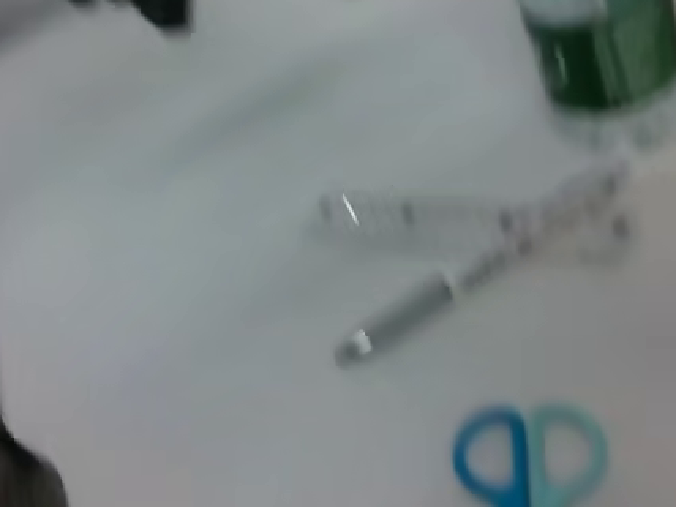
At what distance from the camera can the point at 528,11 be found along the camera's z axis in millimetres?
378

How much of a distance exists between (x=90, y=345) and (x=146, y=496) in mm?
100

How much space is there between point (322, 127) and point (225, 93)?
88 mm

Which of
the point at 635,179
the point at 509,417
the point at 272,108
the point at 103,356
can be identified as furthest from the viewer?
the point at 272,108

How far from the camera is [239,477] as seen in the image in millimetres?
383

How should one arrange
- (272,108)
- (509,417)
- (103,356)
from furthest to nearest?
(272,108), (103,356), (509,417)

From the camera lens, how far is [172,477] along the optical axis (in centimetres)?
39.6

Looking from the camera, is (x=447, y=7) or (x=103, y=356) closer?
(x=103, y=356)

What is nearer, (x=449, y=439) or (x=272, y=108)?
(x=449, y=439)

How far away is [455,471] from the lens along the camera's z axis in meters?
0.349

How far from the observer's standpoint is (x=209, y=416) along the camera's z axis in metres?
0.409

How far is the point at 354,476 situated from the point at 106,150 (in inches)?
11.74

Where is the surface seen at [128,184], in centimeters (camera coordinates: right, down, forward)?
(-12.1, -4.0, 54.6)

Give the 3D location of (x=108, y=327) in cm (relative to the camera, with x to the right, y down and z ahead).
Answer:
(-11.3, 3.7, 47.1)

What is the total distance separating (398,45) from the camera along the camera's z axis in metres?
0.537

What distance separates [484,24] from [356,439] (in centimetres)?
25.5

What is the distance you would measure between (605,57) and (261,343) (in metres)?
0.187

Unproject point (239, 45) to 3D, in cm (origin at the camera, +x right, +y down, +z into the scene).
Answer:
(-6.3, -13.3, 60.2)

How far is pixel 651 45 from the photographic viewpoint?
0.375m

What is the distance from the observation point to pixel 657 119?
406mm

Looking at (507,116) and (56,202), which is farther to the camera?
(56,202)

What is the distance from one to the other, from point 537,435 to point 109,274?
0.249m

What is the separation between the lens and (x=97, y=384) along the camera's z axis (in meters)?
0.448
